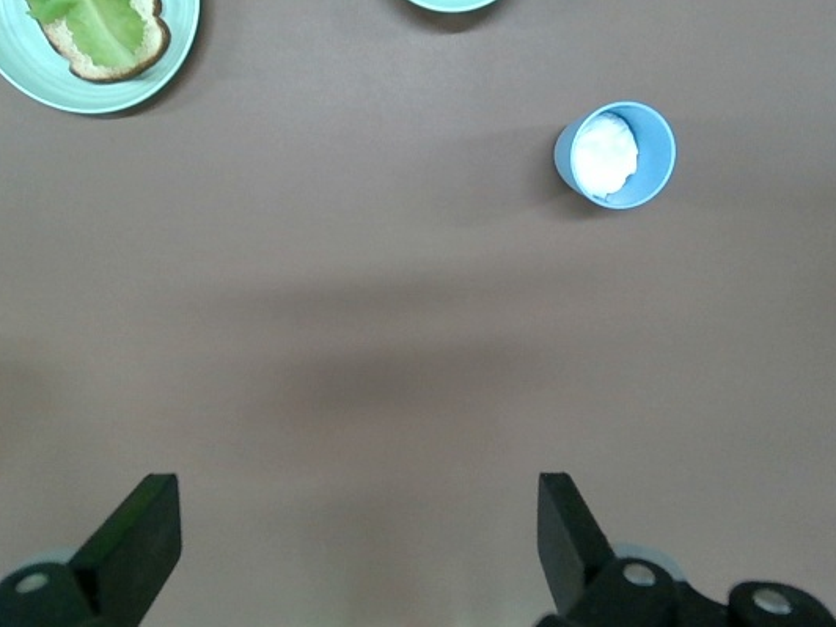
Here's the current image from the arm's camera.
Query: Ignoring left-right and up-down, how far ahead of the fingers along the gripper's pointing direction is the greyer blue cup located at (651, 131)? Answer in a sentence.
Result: Counting only the direction the gripper points, the greyer blue cup located at (651, 131) is ahead of the jaw tips by 35.0 cm.
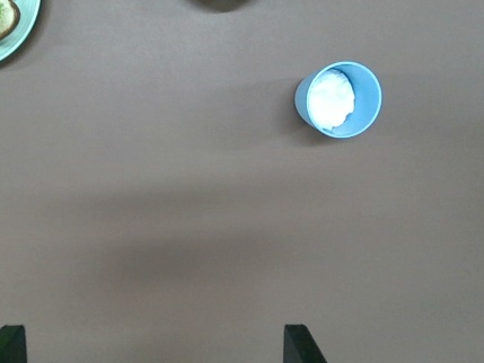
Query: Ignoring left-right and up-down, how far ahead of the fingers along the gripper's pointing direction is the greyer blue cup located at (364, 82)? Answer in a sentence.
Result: Counting only the direction the gripper points, the greyer blue cup located at (364, 82) is ahead of the jaw tips by 35.0 cm.
